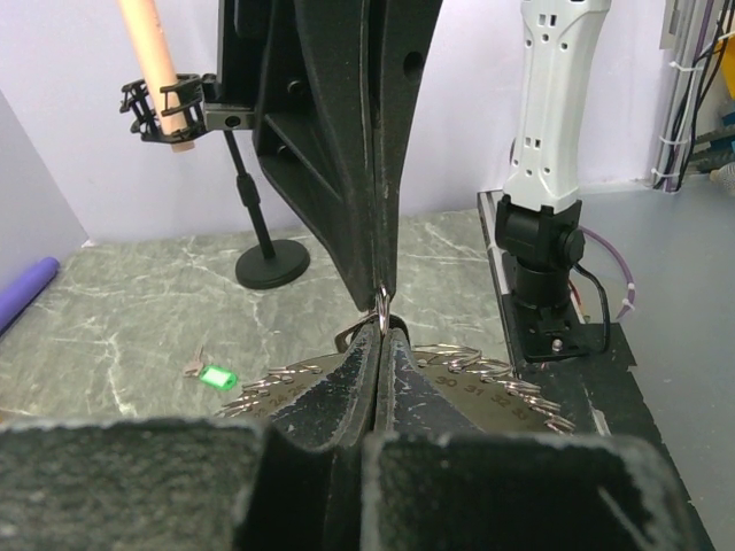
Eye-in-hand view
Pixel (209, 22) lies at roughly 27.9 inches from the camera.
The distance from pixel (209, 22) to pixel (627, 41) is 23.3 inches.
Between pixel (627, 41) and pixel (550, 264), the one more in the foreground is pixel (550, 264).
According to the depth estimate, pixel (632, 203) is 28.9 inches from the camera.
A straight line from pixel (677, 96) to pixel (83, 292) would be 36.8 inches long.
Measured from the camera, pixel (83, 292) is 31.0 inches away.
